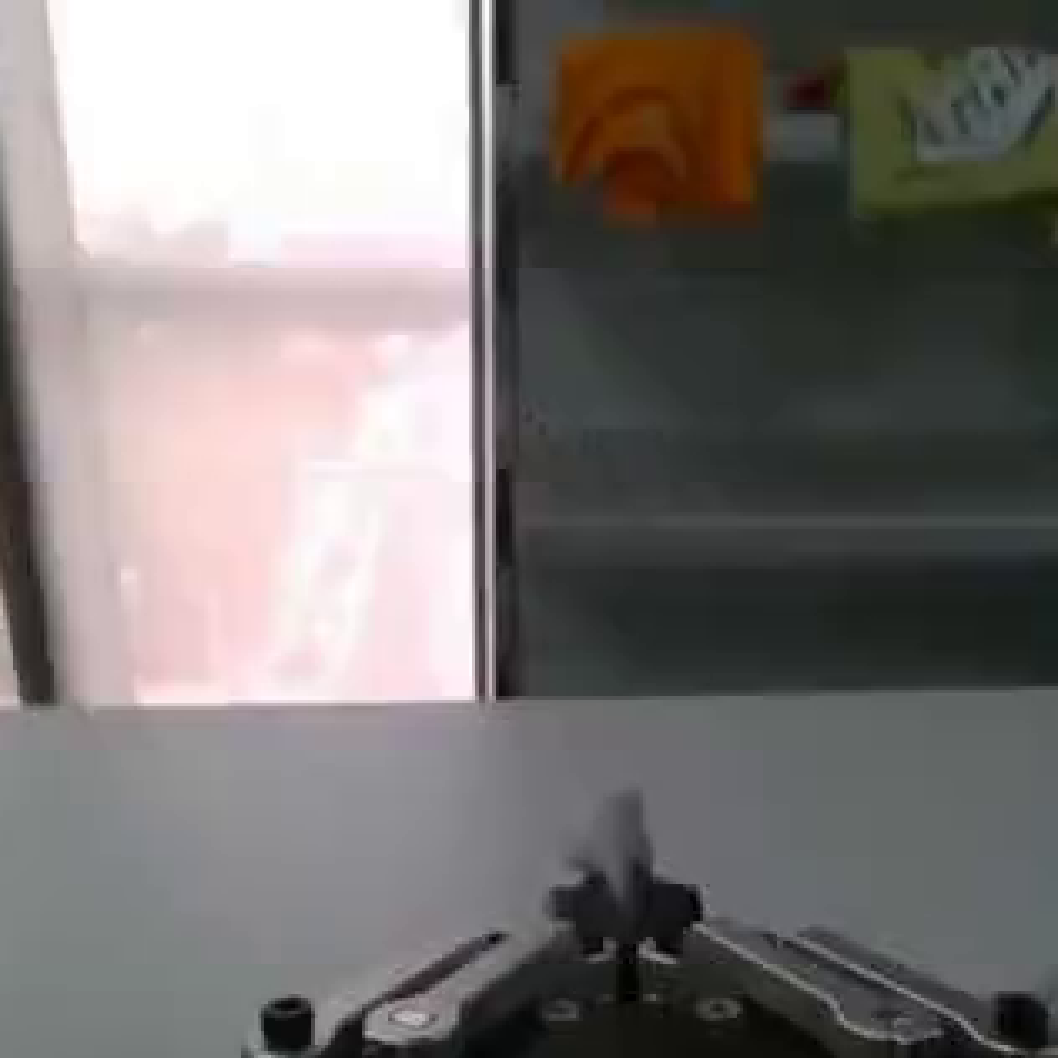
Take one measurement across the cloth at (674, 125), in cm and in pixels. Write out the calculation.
Physical size ≈ 17.5 cm
Endpoints: (557, 125), (761, 125)
Size in pixels = 761 − 557 = 204 px
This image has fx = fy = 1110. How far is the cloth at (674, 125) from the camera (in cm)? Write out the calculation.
Distance from the camera = focal length × physical size / size in pixels = 1110 × 17.5 / 204 = 95.2 cm
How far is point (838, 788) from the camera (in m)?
0.452
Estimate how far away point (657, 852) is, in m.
0.407
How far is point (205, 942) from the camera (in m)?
0.353
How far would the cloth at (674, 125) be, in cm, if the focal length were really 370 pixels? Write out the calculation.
Distance from the camera = focal length × physical size / size in pixels = 370 × 17.5 / 204 = 31.7 cm
